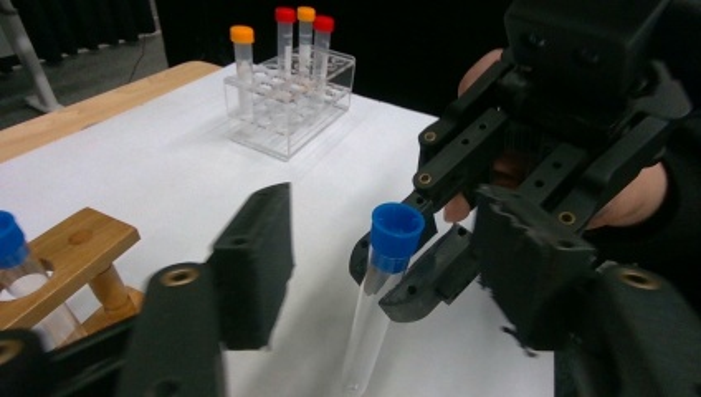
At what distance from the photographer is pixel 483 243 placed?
0.09 m

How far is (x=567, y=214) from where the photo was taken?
4.62 inches

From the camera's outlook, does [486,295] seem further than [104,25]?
No

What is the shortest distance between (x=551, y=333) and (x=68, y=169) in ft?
1.36

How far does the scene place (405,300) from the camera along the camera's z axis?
0.12 metres

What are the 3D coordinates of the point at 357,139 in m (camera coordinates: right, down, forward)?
(0.011, -0.073, 0.450)

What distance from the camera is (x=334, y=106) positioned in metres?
0.51

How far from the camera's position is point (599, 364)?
0.202 ft

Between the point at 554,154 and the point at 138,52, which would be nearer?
the point at 554,154

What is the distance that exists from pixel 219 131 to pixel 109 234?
26.5cm

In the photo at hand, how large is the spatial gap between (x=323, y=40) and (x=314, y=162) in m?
0.14

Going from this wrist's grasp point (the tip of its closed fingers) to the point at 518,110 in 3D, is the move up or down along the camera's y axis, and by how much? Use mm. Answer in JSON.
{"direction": "up", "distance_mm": 43}

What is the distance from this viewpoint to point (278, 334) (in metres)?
0.24

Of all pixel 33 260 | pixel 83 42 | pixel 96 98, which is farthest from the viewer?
pixel 83 42

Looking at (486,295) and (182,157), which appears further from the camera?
(182,157)

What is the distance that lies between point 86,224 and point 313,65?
33.4cm

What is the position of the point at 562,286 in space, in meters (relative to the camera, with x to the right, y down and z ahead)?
(0.041, 0.017, 0.068)

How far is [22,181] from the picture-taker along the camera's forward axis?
1.059 ft

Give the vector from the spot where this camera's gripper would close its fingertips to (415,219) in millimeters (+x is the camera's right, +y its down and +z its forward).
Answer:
(10, 0, -2)

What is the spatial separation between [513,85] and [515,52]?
0.044 feet

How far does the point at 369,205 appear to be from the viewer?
353 mm

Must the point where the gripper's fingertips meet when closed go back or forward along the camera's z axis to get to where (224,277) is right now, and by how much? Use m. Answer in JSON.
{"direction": "back", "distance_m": 0.038}

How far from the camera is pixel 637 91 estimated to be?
132 millimetres

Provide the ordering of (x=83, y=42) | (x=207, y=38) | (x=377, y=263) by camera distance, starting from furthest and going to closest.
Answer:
(x=83, y=42) > (x=207, y=38) > (x=377, y=263)

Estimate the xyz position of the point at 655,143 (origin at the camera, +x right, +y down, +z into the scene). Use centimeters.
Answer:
(10.5, -1.9, 12.1)

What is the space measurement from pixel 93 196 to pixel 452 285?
0.33 meters

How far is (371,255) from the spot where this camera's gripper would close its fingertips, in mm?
13
